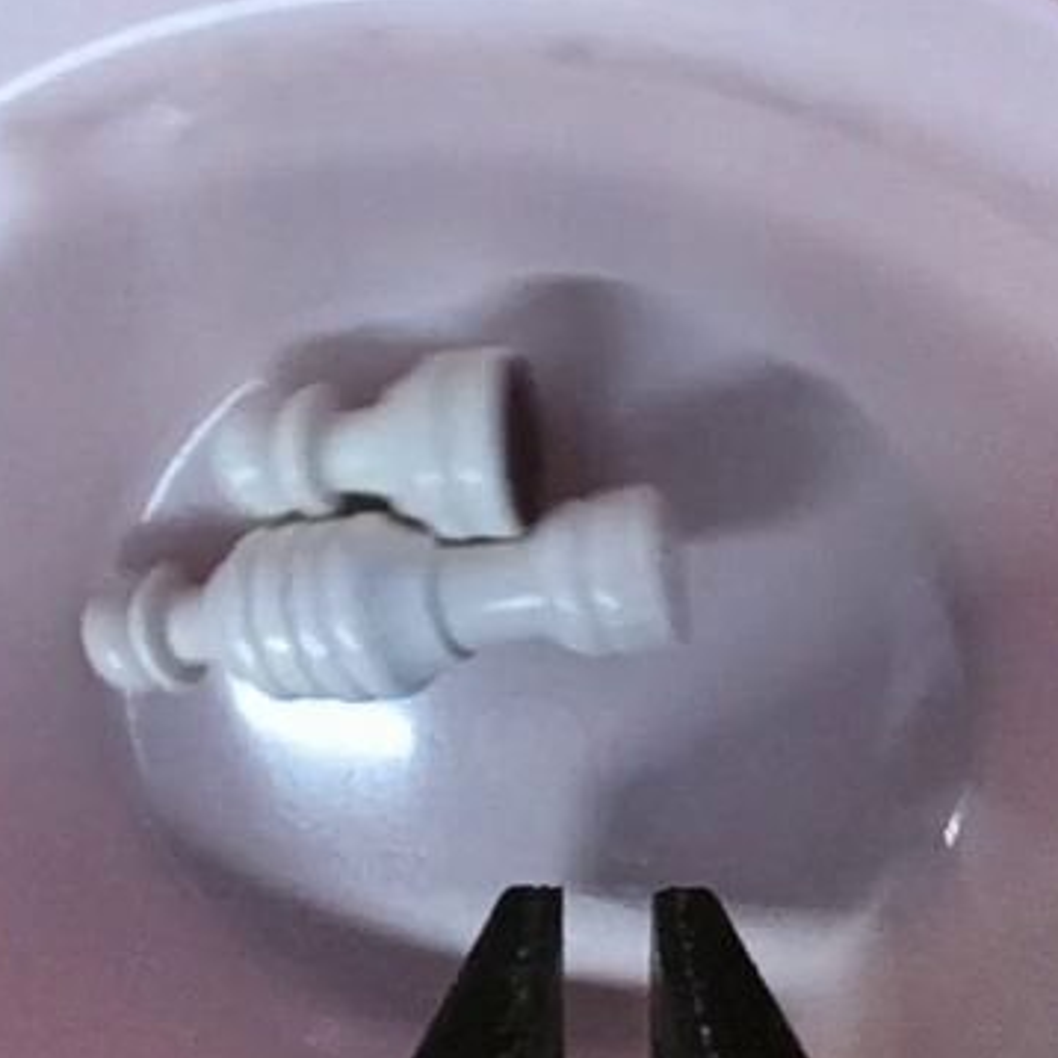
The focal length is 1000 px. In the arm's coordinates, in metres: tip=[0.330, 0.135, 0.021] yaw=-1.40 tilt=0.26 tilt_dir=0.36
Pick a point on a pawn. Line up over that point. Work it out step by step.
Pawn: pixel (350, 607)
Where the gripper would land: (609, 902)
Gap right in the picture ≈ -0.021 m
Gap up in the picture ≈ 0.039 m
Picture right, in the arm's axes = (cos(yaw), sin(yaw)) = (cos(-1.40), sin(-1.40)) = (0.170, -0.985)
Picture up, in the arm's axes = (-sin(yaw), cos(yaw)) = (0.985, 0.170)
Move = gap right × picture right + gap up × picture up = -0.021 × (0.170, -0.985) + 0.039 × (0.985, 0.170) = (0.035, 0.027) m
Target = tip + move = (0.330, 0.135) + (0.035, 0.027) = (0.365, 0.162) m
Distance to move = √(0.035² + 0.027²) = 0.044 m
Lined up before the move (within 0.02 m)? 0.044 ≥ 0.02, so no
